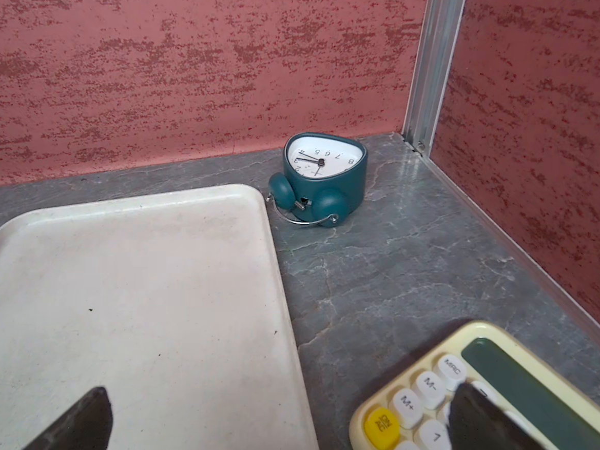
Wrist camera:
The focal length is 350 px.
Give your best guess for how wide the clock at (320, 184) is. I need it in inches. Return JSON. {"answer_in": 3.6}
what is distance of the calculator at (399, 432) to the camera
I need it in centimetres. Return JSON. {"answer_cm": 18.5}
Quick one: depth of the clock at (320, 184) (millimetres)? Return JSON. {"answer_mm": 320}
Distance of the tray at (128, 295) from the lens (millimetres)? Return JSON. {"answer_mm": 291}
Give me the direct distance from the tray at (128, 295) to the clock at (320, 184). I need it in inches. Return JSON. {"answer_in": 7.5}
